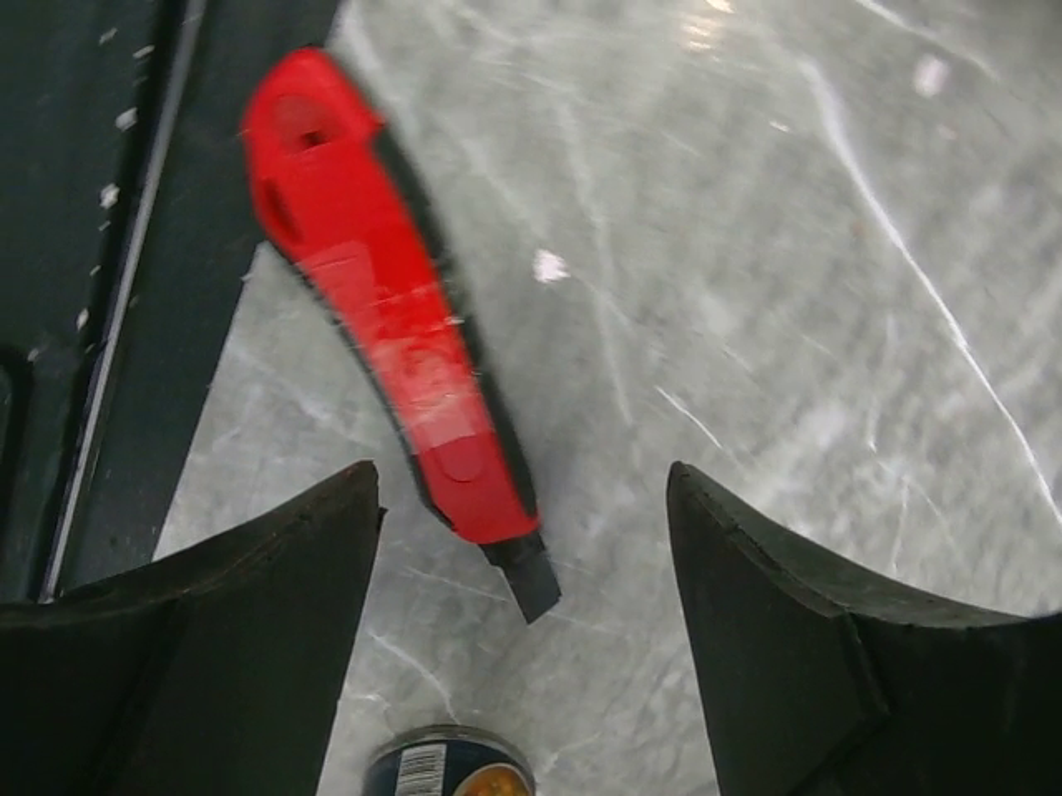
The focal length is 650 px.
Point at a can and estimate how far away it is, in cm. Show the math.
Location: (443, 758)
Opposite edges: (374, 760), (523, 760)
Size in pixels = 523 - 374 = 149 px
Real size ~ 6.0 cm
Depth = focal length * real size / size in pixels = 650 * 6.0 / 149 = 26.2 cm
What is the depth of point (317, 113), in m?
0.140
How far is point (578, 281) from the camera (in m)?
0.183
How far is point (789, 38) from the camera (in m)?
0.157
